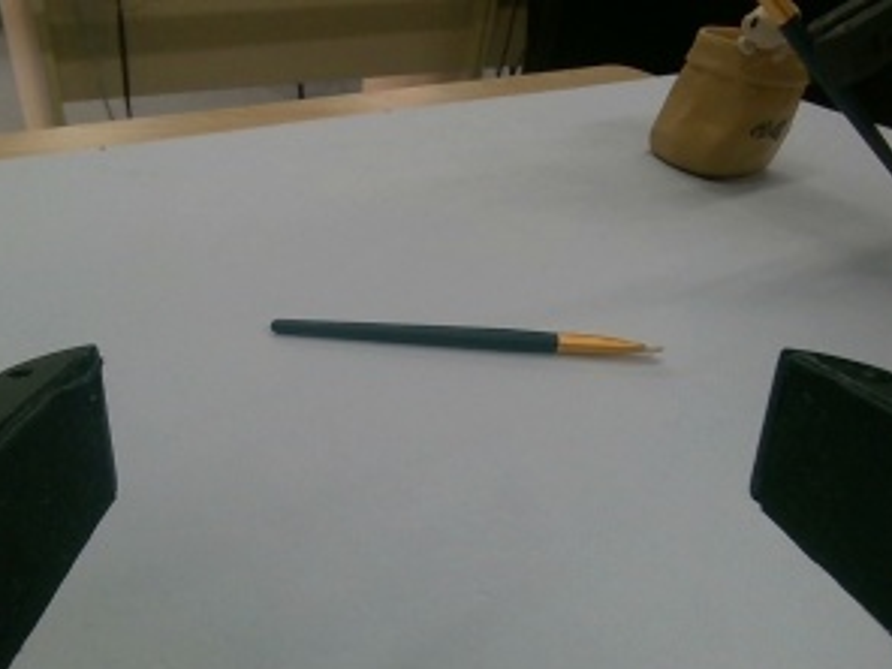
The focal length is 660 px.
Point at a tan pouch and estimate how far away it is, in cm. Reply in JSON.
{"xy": [724, 116], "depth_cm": 39.5}
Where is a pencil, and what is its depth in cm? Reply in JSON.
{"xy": [429, 336], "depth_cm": 24.8}
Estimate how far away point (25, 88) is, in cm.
158.5
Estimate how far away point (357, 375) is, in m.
0.234
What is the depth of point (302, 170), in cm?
37.1
